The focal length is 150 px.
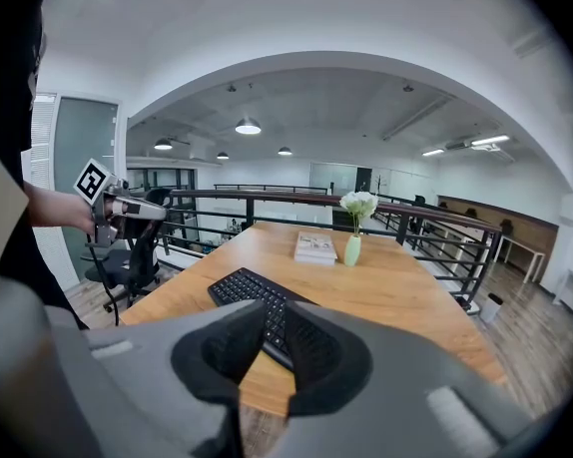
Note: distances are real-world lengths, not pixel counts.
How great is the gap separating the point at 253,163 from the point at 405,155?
21.931ft

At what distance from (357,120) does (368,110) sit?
70.5 cm

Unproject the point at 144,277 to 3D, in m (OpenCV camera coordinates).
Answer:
(-1.125, 0.399, 0.882)

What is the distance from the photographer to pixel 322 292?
1.446ft

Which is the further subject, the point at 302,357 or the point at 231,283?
the point at 231,283

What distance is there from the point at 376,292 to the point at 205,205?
7.065 meters

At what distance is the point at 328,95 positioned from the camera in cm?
310.9

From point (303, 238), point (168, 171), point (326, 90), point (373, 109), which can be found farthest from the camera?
point (168, 171)

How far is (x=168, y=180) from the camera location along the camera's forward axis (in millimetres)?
5099

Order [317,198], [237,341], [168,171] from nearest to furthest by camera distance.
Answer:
[237,341], [317,198], [168,171]

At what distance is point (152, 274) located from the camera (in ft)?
3.178

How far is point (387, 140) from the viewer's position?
4954mm

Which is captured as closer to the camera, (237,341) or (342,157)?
(237,341)

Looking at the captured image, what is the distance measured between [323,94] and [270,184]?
4.202 metres

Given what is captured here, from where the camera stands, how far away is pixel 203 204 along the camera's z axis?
6.159 metres

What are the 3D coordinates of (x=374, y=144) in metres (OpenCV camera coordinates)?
(3.636, -3.420, 5.229)

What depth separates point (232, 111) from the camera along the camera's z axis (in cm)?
379.2

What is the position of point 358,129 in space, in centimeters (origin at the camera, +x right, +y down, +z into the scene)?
(275.8, -371.1, 478.3)

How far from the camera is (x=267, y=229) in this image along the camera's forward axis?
97.3 centimetres

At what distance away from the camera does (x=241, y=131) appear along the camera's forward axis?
267.4 centimetres

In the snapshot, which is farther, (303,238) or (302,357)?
(303,238)

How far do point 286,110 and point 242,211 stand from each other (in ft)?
13.256

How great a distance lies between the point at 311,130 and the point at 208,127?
400.5 cm
